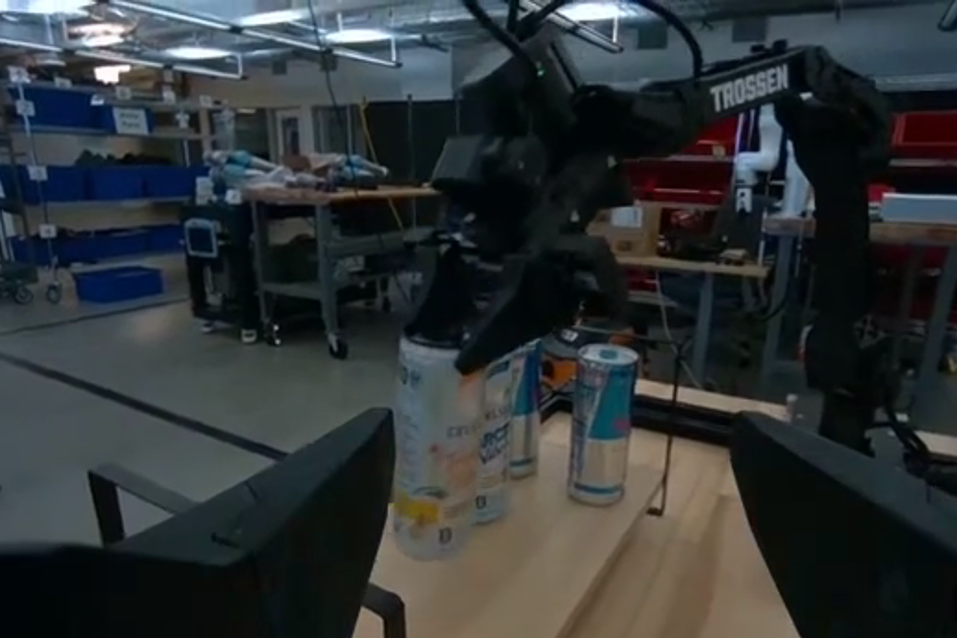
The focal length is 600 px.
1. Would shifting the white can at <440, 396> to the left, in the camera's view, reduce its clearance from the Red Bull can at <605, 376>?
no
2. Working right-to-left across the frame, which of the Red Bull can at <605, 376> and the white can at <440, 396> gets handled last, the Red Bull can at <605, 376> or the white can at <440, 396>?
the white can
